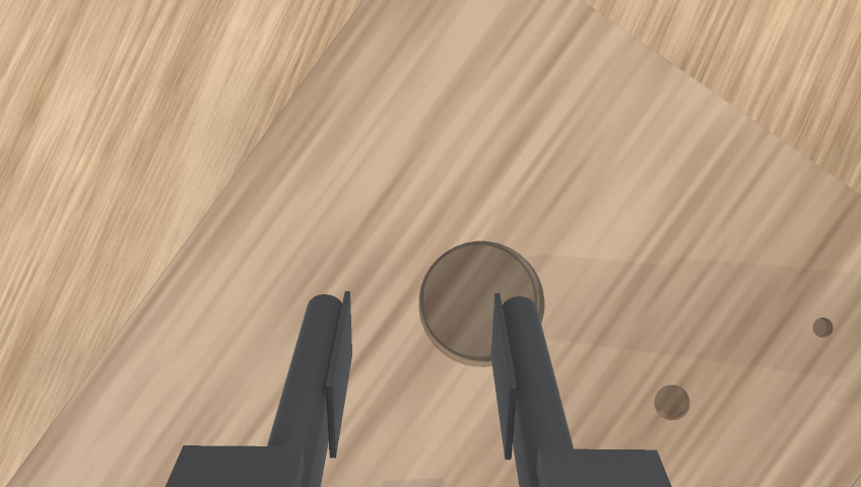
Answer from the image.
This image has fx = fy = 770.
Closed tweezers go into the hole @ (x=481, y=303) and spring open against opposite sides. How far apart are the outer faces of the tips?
Around 32 mm.
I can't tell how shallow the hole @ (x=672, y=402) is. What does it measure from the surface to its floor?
Around 4 mm.
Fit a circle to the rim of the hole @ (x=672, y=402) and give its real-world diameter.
Around 9 mm.
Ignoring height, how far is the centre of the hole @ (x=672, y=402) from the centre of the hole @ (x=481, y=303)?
Around 54 mm.
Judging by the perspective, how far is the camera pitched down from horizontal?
Around 87 degrees.
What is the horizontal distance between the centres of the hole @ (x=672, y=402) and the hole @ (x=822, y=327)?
Around 42 mm.
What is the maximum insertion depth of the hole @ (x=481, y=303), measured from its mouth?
Around 26 mm.
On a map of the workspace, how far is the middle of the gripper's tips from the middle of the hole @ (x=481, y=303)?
Around 15 mm.
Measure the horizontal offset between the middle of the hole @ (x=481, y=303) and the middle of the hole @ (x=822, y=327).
Around 86 mm.
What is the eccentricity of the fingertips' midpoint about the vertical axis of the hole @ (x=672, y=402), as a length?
Around 65 mm.
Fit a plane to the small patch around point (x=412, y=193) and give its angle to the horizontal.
Around 0 degrees.
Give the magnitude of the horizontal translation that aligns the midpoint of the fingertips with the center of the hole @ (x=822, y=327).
Around 99 mm.
